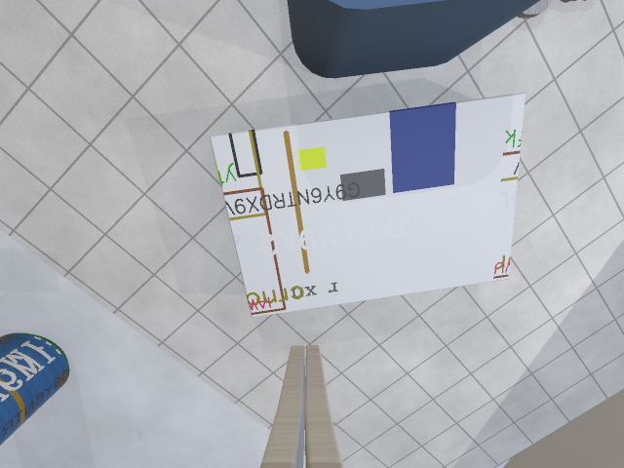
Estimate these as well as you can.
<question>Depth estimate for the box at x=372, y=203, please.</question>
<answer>about 0.14 meters</answer>
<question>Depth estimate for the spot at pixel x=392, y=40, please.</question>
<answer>about 0.10 meters</answer>
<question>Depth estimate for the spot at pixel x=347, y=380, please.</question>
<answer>about 0.20 meters</answer>
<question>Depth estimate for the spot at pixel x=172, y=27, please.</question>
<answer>about 0.13 meters</answer>
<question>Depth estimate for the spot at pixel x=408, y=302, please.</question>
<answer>about 0.19 meters</answer>
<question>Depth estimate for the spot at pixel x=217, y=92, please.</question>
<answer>about 0.14 meters</answer>
